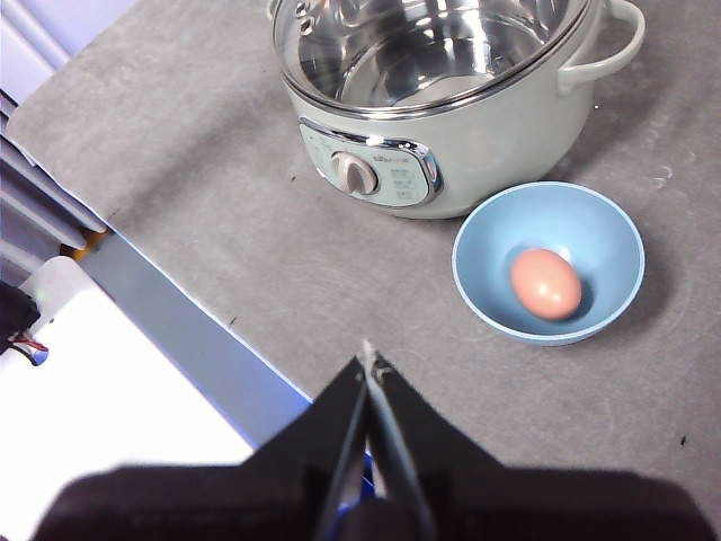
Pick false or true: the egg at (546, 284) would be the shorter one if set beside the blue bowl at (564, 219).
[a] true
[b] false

[a] true

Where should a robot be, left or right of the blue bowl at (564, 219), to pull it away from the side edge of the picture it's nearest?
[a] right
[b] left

[b] left

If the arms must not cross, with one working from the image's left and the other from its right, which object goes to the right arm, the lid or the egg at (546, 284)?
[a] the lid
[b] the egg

[b] the egg

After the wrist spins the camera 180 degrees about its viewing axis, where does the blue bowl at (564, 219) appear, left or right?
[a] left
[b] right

[a] left

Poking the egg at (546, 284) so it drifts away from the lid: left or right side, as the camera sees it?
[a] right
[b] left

[b] left

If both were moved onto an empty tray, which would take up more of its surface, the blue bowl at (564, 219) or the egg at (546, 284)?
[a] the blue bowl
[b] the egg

[a] the blue bowl

